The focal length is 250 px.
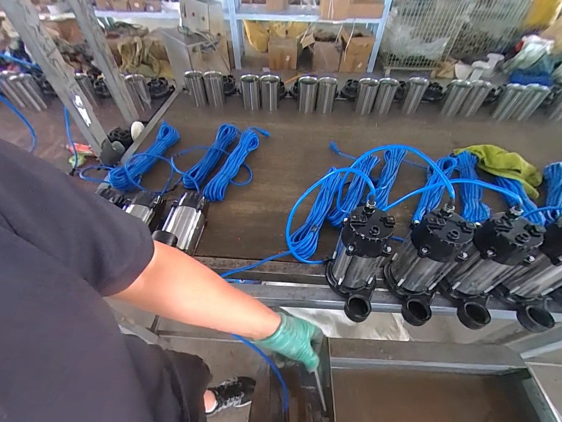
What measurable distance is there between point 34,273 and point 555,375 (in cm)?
201.7

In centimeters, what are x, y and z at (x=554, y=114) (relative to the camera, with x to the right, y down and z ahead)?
(139.3, -49.2, 127.4)

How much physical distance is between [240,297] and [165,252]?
0.143 meters

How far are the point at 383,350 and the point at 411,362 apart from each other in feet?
0.218

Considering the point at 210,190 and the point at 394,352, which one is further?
the point at 210,190

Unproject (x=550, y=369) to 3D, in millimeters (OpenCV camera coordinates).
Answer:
(1359, 799, 1260)

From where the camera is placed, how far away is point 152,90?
1435 millimetres

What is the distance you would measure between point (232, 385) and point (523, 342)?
115.4 cm

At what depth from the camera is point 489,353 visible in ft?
1.809

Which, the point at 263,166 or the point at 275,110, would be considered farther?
the point at 275,110

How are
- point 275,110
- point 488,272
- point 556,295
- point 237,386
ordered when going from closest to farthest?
point 488,272, point 556,295, point 237,386, point 275,110

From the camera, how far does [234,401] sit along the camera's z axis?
1.086 meters

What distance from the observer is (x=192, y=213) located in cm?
69.5

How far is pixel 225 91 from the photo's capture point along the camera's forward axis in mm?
1434

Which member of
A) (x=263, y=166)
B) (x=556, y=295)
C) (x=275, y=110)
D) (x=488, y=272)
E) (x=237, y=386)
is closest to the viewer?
(x=488, y=272)

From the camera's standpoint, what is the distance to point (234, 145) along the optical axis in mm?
1079

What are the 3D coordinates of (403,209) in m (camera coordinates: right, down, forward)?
(0.411, -0.005, 0.835)

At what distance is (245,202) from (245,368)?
863 mm

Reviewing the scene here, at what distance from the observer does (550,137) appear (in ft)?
4.350

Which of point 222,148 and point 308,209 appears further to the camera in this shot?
point 222,148

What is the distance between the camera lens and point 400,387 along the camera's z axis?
66.2 cm

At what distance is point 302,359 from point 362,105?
119.4cm

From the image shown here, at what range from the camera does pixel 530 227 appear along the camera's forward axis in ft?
1.584
